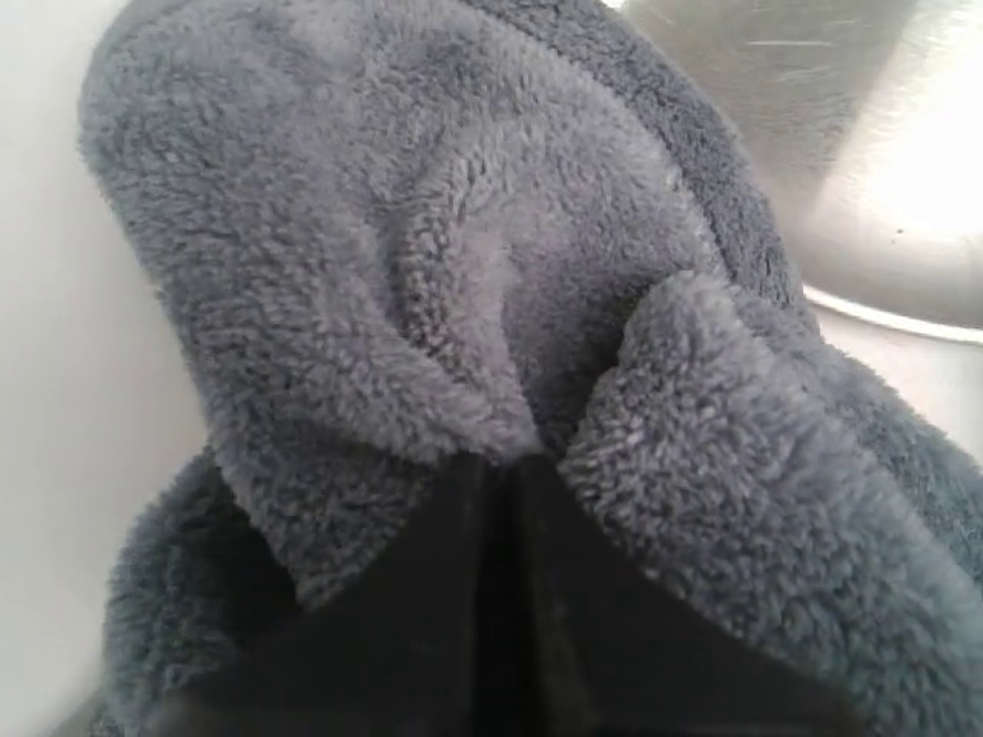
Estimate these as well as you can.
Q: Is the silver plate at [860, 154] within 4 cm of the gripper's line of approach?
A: no
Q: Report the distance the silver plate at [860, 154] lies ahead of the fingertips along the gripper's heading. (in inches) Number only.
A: 3
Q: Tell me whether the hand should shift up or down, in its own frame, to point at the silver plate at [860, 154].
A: up
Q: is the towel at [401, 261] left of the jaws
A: yes
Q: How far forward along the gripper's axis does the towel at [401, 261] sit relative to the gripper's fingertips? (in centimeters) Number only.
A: 2
